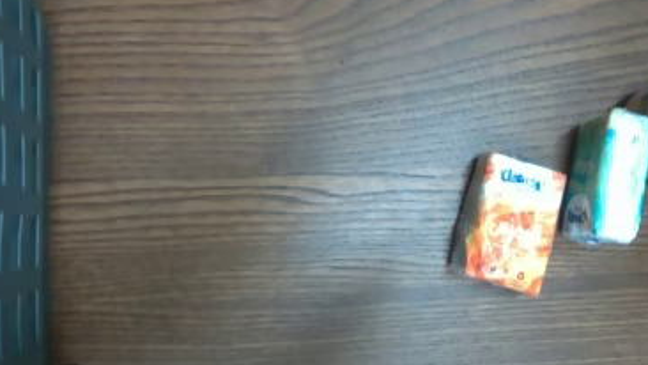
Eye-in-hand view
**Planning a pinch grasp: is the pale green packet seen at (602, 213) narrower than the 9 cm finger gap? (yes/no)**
yes

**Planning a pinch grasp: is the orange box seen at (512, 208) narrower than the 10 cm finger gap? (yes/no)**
yes

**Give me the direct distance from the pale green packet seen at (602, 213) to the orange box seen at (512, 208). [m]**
0.050 m

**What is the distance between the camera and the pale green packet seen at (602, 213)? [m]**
0.323 m

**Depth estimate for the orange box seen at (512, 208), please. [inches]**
13.2 in

